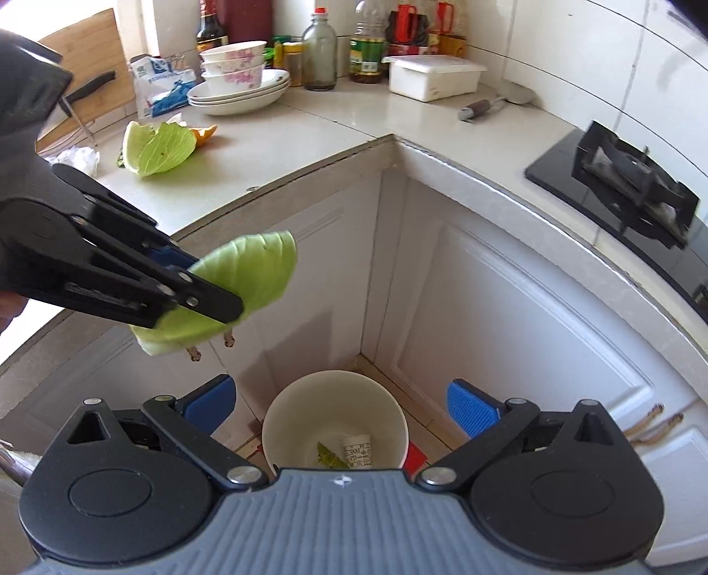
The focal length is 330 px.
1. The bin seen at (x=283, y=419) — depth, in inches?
Close to 23.3 in.
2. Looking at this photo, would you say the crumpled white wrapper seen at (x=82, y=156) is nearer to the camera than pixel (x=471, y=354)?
yes
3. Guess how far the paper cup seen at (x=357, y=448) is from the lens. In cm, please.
Looks like 68.4 cm.
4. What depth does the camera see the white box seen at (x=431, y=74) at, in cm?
I'd say 46.3 cm.
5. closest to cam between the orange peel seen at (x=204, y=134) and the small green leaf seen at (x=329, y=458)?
The orange peel is nearer the lens.
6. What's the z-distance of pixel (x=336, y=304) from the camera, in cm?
Its depth is about 71.8 cm.
